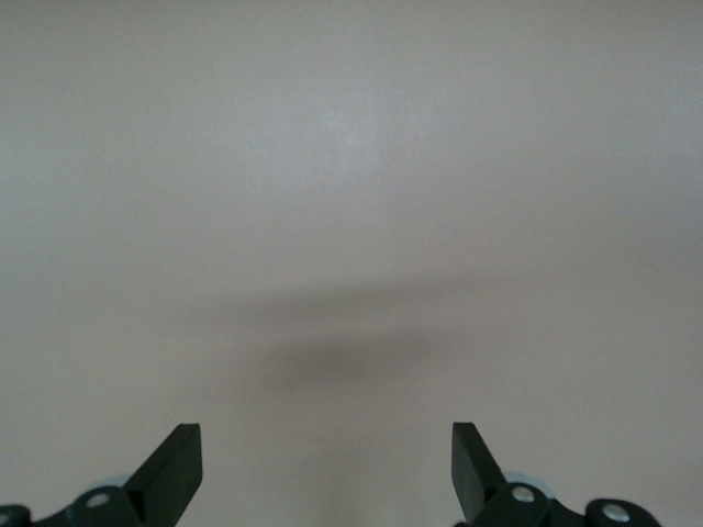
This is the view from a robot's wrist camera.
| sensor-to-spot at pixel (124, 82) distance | 51.3 cm. |
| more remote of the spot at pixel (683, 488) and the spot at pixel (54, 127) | The spot at pixel (683, 488). |
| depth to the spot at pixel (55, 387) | 57.5 cm. |
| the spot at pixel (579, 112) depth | 53.1 cm. |
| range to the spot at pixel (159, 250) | 54.8 cm. |
